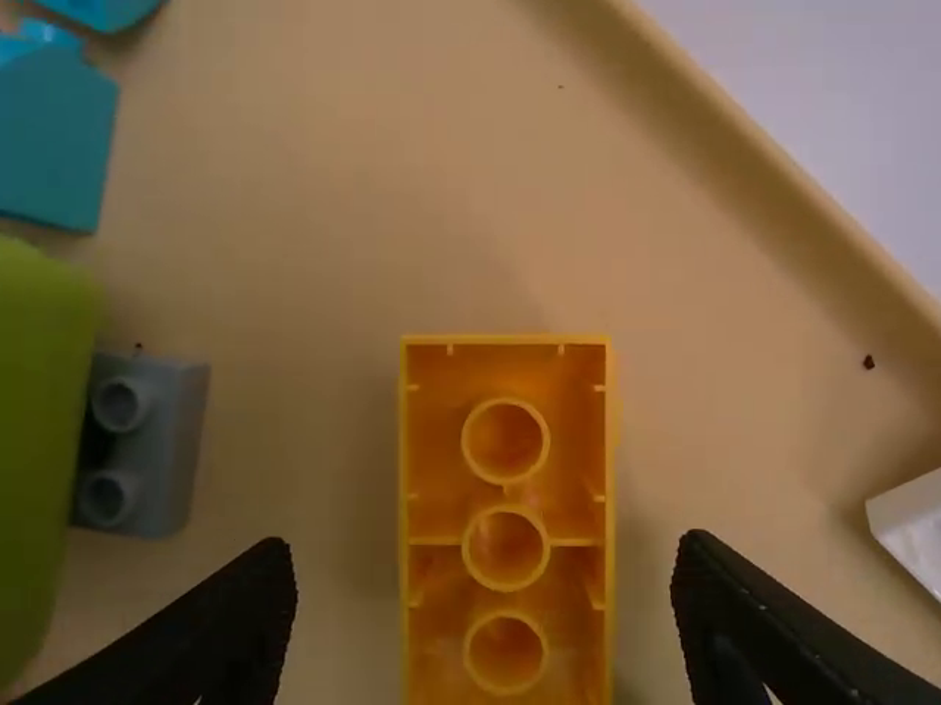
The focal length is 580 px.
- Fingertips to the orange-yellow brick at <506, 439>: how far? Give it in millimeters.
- 22 millimeters
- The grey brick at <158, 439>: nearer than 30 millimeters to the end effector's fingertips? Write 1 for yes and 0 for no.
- 0
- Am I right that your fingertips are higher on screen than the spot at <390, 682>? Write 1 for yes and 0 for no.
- 1
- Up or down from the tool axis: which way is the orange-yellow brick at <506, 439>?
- up
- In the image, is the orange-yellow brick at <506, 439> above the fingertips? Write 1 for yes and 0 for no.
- 1
